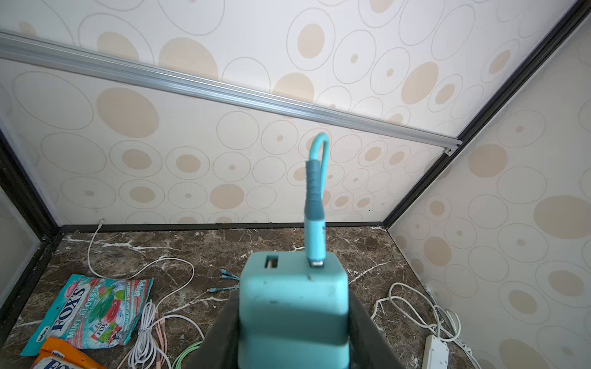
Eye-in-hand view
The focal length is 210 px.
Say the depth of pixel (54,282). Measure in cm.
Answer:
Approximately 45.3 centimeters
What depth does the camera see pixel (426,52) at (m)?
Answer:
Approximately 0.505 meters
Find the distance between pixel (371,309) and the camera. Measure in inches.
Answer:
Approximately 25.7 inches
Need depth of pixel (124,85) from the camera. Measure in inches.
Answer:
Approximately 15.6 inches
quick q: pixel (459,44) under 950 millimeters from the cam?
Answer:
Yes
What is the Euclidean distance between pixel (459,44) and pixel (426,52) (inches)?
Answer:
Approximately 3.5 inches
